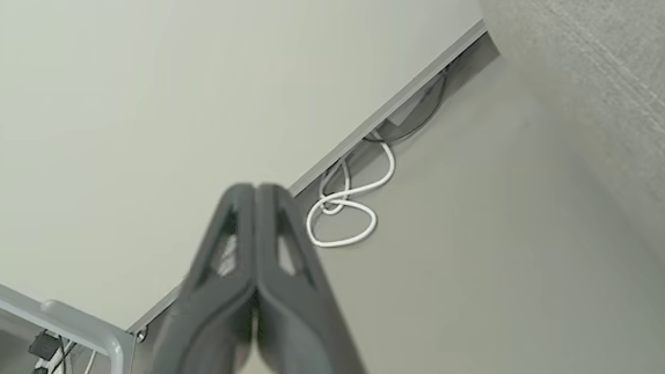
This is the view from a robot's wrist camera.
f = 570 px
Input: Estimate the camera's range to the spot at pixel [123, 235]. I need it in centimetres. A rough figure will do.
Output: 92 cm
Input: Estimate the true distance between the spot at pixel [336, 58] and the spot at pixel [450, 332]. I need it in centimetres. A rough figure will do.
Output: 38 cm
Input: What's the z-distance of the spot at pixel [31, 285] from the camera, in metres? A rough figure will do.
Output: 0.96 m
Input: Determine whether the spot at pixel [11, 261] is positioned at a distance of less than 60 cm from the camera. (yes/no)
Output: No
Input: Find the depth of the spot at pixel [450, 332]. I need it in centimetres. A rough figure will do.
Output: 67 cm
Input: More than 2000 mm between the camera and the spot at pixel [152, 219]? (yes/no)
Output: No
